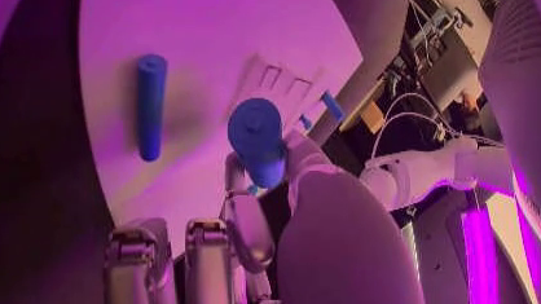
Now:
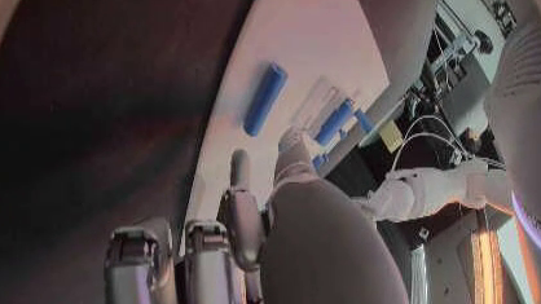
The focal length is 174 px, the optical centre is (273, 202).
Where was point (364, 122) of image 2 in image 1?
[334, 108]
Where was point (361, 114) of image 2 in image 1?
[331, 100]
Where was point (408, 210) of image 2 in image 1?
[392, 200]
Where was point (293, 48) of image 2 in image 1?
[183, 29]
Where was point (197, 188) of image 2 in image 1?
[123, 226]
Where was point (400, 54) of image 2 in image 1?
[373, 24]
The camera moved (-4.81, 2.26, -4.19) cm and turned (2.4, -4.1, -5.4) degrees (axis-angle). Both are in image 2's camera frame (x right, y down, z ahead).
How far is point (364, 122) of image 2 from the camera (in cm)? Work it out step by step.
Same point in image 1: (334, 108)
Lens distortion: too large to triangulate
Depth: about 28.2 cm
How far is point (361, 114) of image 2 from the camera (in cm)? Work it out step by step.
Same point in image 1: (331, 100)
Lens distortion: too large to triangulate
Depth: about 28.5 cm
